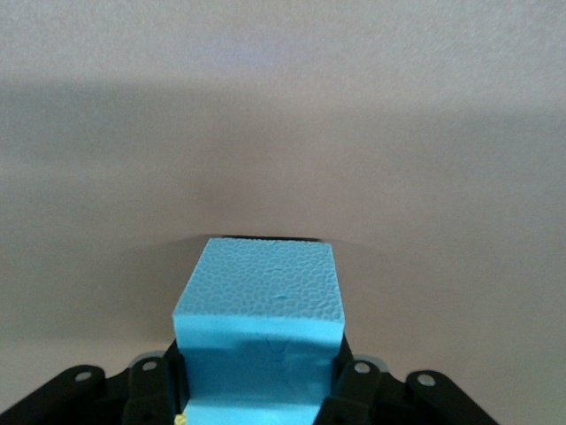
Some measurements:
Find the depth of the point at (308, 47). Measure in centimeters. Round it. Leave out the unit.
14
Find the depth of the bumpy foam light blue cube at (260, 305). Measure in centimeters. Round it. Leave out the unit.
12
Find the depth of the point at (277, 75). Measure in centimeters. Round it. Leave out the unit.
14
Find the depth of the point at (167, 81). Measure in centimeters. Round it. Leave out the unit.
14
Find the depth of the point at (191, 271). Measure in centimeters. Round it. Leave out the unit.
18
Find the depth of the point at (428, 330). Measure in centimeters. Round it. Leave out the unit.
19
